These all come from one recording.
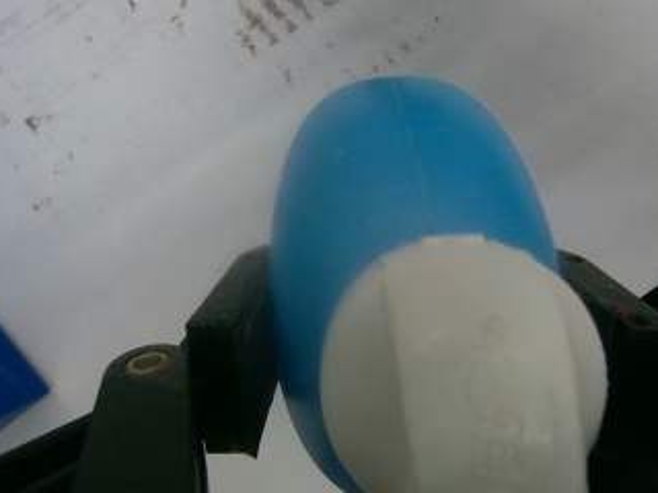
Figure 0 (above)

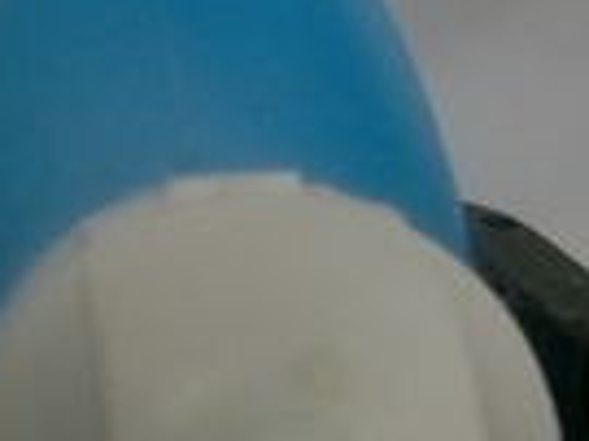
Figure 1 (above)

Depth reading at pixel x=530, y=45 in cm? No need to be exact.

Roughly 26 cm from the viewpoint.

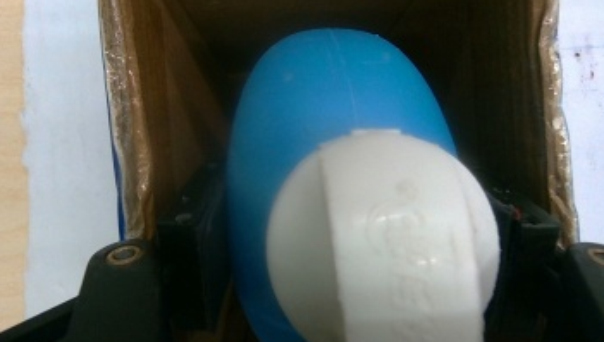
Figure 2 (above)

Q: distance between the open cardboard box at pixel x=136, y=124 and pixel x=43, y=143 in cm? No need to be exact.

Roughly 22 cm in a straight line.

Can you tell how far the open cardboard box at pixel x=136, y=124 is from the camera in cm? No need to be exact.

It's about 8 cm away.

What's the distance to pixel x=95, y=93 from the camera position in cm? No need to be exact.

25 cm or so.

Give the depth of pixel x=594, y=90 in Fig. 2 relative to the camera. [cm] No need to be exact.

I'd estimate 25 cm.

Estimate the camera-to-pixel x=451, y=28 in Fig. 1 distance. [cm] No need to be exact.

Pixel x=451, y=28 in Fig. 1 sits about 26 cm away.

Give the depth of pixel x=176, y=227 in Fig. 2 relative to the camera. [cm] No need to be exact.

Close to 7 cm.

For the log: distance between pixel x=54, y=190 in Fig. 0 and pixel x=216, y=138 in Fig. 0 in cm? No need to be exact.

Somewhere around 9 cm.

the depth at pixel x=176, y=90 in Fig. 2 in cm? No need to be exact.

Maybe 11 cm.

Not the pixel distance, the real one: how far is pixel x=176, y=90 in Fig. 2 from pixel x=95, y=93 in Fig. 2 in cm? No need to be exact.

~17 cm

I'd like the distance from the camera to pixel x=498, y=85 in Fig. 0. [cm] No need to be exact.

Roughly 23 cm from the viewpoint.

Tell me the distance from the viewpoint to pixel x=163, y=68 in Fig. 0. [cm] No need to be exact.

Its depth is about 24 cm.

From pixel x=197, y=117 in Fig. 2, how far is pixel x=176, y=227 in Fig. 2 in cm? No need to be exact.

Around 6 cm.

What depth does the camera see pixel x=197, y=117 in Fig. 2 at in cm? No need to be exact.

About 12 cm from the camera.

